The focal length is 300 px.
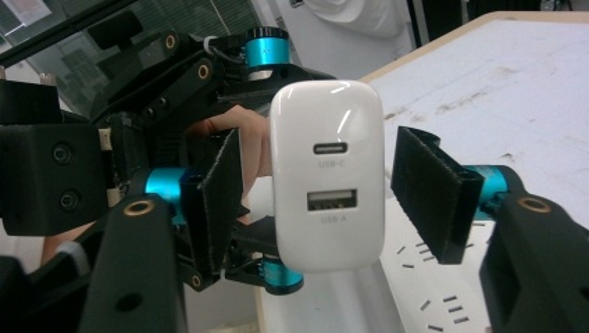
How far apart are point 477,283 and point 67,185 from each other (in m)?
0.211

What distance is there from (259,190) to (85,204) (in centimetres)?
28.5

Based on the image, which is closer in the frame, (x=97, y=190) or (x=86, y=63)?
(x=97, y=190)

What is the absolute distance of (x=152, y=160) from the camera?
0.140 meters

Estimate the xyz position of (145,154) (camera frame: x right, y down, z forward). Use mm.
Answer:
(-68, -6, 138)

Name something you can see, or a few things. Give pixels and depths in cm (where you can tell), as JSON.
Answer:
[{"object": "charger", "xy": [327, 172]}, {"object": "power strip", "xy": [441, 287], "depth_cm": 17.9}]

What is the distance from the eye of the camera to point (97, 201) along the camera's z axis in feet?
0.426

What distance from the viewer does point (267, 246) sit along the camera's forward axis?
110mm

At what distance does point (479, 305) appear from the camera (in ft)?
0.535

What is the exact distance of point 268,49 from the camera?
0.104 meters

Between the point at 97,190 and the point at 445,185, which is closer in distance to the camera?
the point at 445,185

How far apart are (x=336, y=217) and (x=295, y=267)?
1.8cm

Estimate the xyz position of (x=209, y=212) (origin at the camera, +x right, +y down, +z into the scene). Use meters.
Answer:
(-0.022, 0.012, 0.078)

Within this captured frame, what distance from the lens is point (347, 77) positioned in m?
1.882

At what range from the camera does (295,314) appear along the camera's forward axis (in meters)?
0.241

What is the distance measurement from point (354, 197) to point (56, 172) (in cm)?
11.2

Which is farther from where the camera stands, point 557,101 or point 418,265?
point 557,101

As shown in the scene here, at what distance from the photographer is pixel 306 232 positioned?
0.081 m
